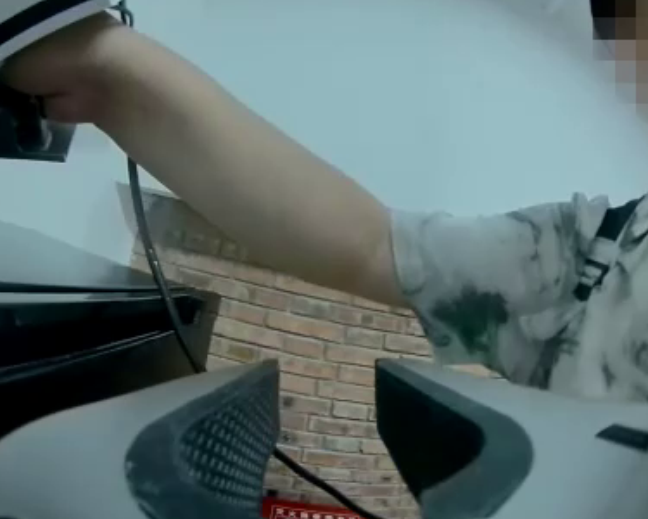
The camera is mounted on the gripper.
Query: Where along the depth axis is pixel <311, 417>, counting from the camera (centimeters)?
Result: 76.6cm
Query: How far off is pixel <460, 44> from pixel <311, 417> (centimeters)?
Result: 149.6cm
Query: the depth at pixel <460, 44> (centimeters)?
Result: 77.3cm
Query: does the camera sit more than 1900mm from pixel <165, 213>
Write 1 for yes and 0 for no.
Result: 0
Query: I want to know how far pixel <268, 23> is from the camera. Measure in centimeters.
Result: 70.4cm
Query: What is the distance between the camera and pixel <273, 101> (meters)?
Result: 0.684m
